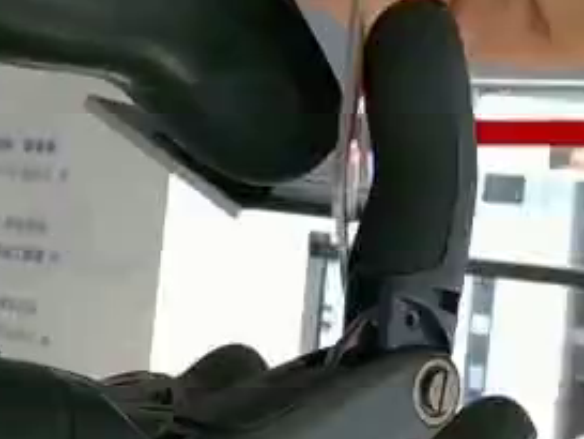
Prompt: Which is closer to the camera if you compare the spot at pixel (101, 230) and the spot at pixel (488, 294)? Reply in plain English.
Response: The spot at pixel (101, 230).

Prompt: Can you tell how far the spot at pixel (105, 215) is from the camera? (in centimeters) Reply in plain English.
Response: That's 325 cm.

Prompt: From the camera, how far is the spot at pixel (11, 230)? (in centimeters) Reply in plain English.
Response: It's roughly 348 cm from the lens.

